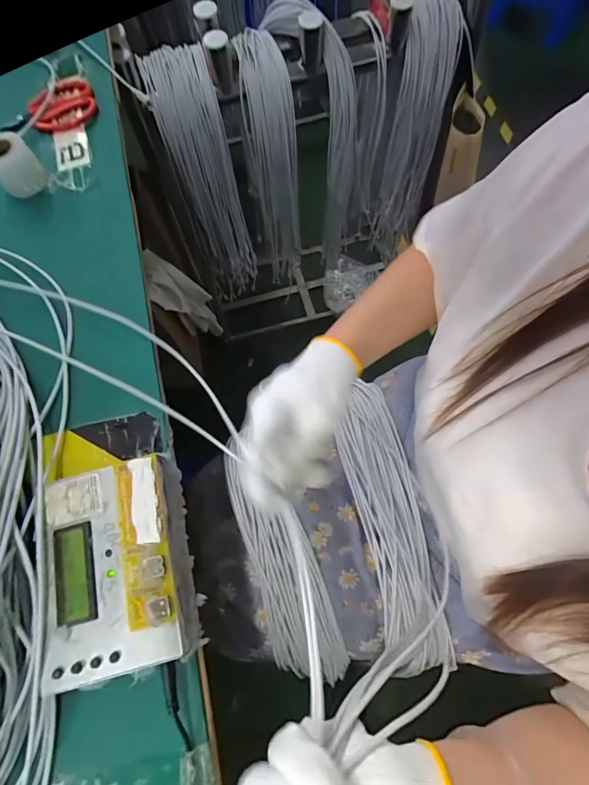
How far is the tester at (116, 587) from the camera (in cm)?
27.9
